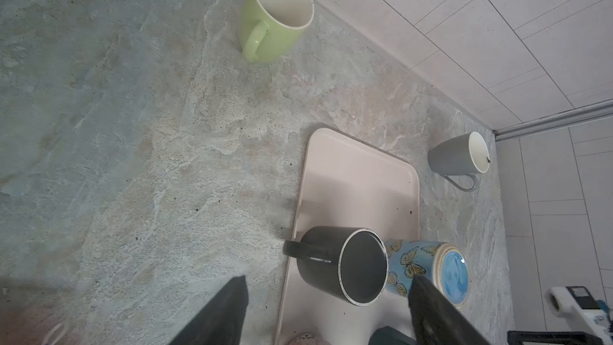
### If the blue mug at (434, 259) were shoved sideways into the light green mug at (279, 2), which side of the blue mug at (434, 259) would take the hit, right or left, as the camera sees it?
Left

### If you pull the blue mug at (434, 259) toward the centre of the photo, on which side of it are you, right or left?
Left

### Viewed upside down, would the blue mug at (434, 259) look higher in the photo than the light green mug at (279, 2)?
Yes

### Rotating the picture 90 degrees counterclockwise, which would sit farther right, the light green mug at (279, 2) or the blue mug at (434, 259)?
The blue mug

